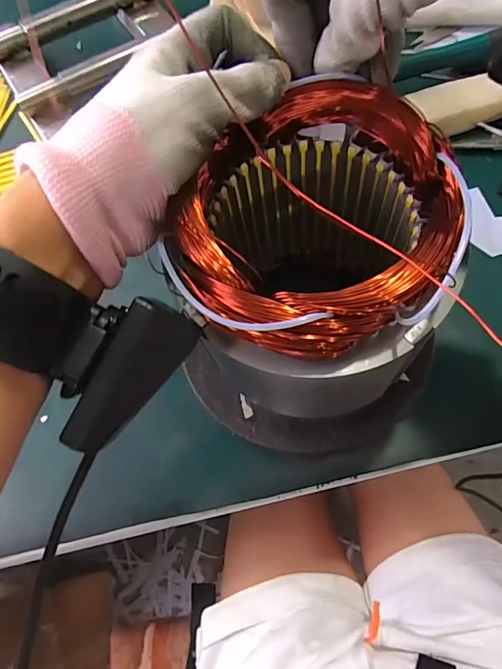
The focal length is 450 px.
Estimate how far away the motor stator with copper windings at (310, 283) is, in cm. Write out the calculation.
Opposite edges: (314, 76), (314, 455)
Real span ≈ 22.6 cm
Span in pixels = 455 - 76 = 379 px
Depth = focal length · real span / span in pixels = 450 · 22.6 / 379 = 26.8 cm
